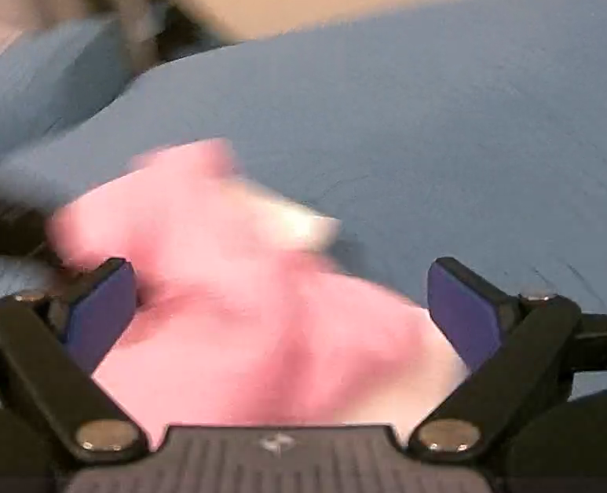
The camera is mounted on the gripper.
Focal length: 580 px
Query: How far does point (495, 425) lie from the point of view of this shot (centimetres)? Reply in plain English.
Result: The estimated depth of point (495, 425) from the camera is 6.6 centimeters.
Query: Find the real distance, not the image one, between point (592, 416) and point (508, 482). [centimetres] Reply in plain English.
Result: Going straight from point (592, 416) to point (508, 482) covers 1.6 centimeters.
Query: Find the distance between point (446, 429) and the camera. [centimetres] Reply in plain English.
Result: From where the picture was taken, point (446, 429) is about 6.5 centimeters away.
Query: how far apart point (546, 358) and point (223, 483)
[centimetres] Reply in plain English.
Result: From point (546, 358) to point (223, 483) it is 5.0 centimeters.
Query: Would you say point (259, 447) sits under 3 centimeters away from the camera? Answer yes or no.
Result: No
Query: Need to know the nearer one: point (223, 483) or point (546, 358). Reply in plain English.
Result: In this photo, of point (223, 483) and point (546, 358), the one closer to the camera is point (223, 483).
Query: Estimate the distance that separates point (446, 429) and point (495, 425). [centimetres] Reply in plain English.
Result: The segment joining point (446, 429) and point (495, 425) has a length of 0.6 centimeters.
